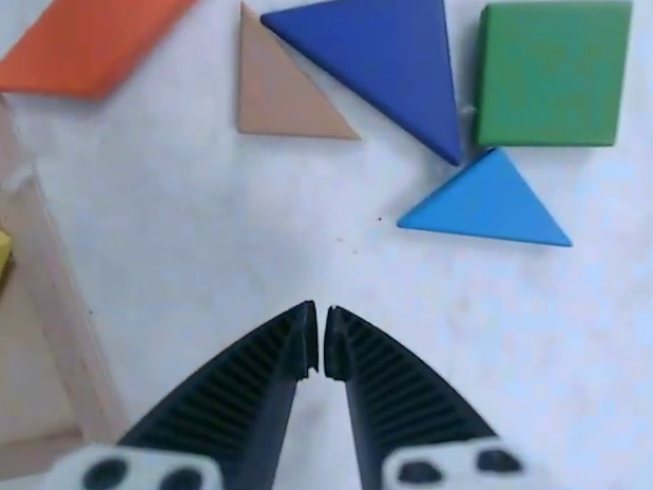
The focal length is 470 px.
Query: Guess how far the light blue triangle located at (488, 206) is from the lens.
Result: Its depth is about 0.13 m.
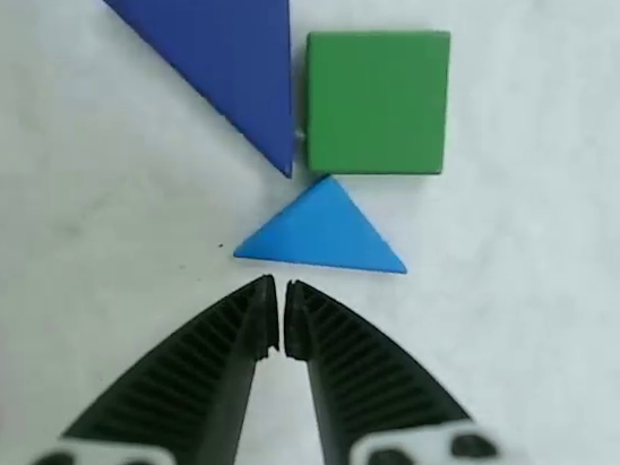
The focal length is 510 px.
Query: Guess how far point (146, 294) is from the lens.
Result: Its depth is about 0.15 m.
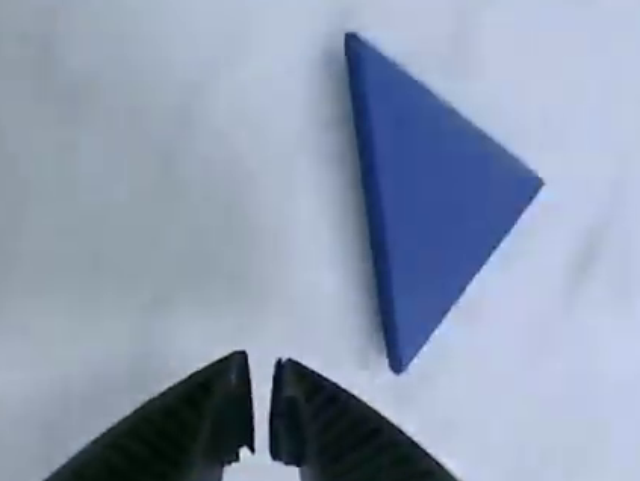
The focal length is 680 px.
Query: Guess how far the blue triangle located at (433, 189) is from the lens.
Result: Its depth is about 0.13 m.
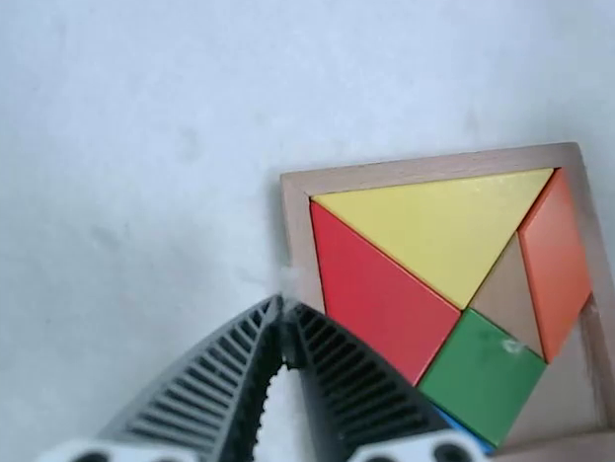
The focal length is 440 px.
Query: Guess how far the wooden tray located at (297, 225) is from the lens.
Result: Its depth is about 0.16 m.
